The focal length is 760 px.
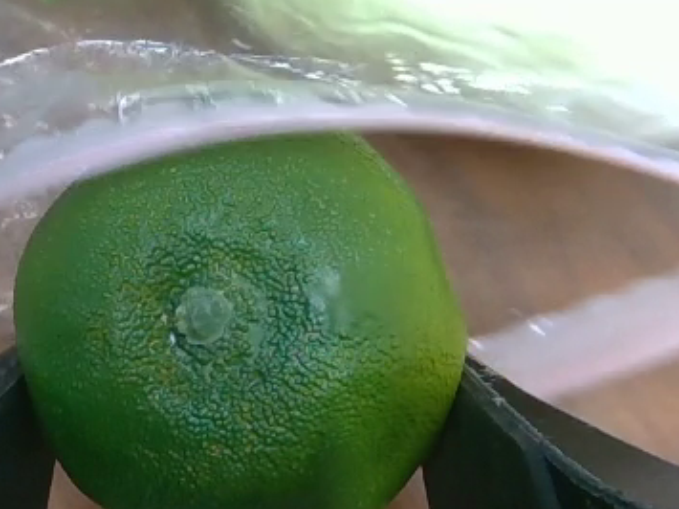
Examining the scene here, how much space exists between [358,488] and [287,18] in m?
0.111

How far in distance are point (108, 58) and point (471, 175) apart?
0.096m

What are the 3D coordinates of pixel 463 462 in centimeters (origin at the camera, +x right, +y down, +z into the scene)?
(1.4, 2.3, 8.6)

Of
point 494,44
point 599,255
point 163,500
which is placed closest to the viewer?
point 163,500

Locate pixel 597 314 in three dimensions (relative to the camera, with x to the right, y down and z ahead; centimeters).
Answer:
(6.3, 1.5, 19.4)

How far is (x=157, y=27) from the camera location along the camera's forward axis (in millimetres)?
183

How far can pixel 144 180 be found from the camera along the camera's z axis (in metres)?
0.112

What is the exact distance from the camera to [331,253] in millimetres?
107

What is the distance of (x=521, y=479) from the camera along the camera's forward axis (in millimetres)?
80

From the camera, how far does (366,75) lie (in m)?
0.178

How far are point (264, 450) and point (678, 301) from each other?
0.437 ft

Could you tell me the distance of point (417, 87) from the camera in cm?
17.9

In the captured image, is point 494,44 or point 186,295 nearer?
point 186,295

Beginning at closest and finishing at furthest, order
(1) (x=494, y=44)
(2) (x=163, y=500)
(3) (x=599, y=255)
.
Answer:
1. (2) (x=163, y=500)
2. (1) (x=494, y=44)
3. (3) (x=599, y=255)

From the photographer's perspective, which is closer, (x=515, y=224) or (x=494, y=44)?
(x=494, y=44)

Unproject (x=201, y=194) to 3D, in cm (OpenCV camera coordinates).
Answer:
(-2.0, -0.9, 10.9)

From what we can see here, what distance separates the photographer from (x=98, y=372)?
4.02 inches

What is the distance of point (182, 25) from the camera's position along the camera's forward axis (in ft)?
0.602

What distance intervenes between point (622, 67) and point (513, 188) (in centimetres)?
3.7

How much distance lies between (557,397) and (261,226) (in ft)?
0.368

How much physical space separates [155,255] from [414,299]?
3.8cm

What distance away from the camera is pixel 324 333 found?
0.104 meters
